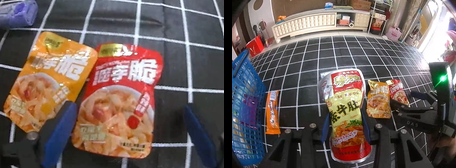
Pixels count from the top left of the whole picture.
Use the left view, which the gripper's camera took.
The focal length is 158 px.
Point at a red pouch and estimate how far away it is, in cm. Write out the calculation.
Position in the image: (121, 103)
Endpoints: (82, 95), (154, 105)
Size in the image = sqrt((154 - 82)**2 + (105 - 95)**2) = 73 px
Physical size ~ 5.7 cm
Distance = focal length * physical size / size in the image = 158 * 5.7 / 73 = 12.3 cm
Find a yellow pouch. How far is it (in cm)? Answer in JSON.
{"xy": [52, 82], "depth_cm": 12.0}
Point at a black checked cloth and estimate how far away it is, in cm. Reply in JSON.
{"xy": [206, 41], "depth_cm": 15.4}
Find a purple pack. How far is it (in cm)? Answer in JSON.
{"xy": [10, 16], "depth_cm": 13.4}
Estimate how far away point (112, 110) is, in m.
0.111
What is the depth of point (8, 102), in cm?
11.0
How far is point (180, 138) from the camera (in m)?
0.114
